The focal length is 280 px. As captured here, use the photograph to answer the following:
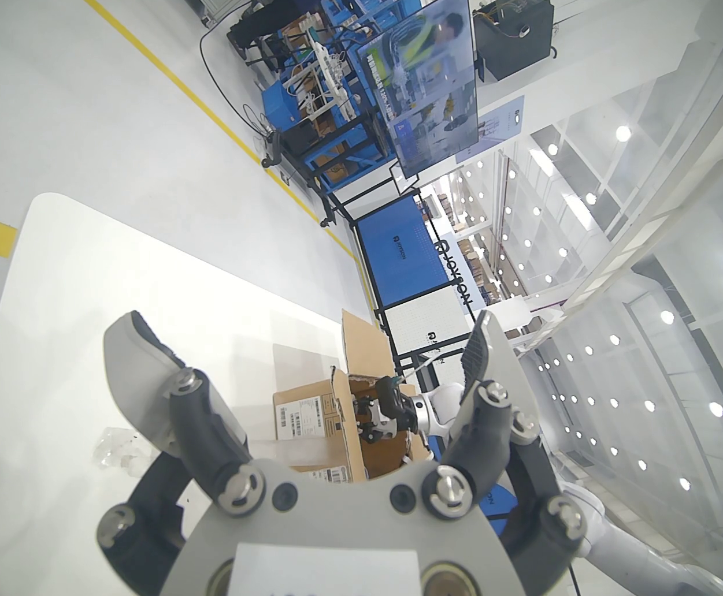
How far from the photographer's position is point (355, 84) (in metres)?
2.98

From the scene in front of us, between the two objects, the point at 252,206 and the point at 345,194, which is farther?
the point at 345,194

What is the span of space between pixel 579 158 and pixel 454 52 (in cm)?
335.6

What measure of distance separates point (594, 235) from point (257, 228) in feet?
17.26

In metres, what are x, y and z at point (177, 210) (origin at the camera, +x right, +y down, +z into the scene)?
(-0.912, -0.435, 1.302)

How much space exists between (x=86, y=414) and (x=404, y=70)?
2.80 meters

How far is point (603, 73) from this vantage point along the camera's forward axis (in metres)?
3.04

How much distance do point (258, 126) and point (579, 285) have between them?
18.183 ft

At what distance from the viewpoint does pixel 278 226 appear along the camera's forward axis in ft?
7.17

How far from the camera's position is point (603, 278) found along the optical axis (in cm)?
459.6

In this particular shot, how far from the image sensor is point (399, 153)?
2783 mm

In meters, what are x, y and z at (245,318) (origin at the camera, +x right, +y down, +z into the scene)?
(-0.226, 0.040, 0.528)

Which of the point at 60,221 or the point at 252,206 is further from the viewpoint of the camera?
the point at 252,206

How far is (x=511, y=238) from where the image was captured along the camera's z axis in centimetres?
611.8

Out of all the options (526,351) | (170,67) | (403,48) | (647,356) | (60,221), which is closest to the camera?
(60,221)

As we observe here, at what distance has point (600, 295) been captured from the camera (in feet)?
16.49

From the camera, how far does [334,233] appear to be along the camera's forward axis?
11.433 feet

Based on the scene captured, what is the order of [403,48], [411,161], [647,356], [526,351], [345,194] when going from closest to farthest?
[403,48], [411,161], [345,194], [647,356], [526,351]

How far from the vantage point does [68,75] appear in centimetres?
96.4

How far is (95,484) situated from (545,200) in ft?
20.32

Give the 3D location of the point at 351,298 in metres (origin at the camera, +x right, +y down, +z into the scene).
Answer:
(-0.113, 0.004, 3.145)

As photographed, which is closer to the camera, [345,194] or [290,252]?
[290,252]

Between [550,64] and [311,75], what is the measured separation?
8.836ft
